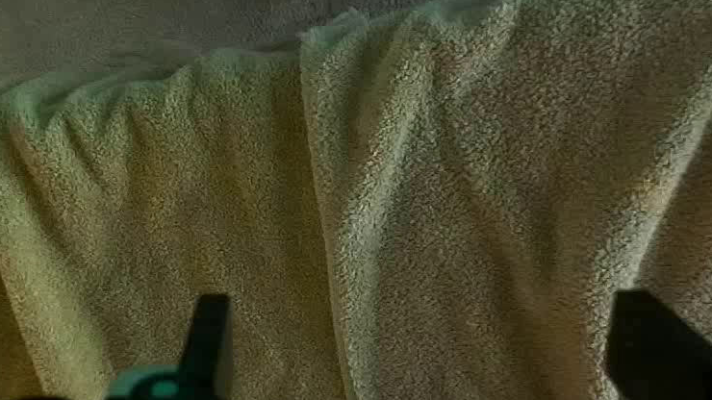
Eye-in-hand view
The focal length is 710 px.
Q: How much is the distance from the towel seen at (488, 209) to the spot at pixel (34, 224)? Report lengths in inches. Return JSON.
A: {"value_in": 12.7}
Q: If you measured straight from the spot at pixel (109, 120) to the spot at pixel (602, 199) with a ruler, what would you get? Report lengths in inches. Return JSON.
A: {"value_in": 13.0}
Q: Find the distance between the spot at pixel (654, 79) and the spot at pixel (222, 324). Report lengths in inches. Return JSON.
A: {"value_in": 14.6}
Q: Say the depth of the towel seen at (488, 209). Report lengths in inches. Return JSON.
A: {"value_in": 18.4}
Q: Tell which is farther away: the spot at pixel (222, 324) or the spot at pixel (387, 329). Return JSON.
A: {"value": "spot at pixel (387, 329)"}
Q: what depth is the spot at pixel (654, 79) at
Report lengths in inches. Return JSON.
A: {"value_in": 17.1}
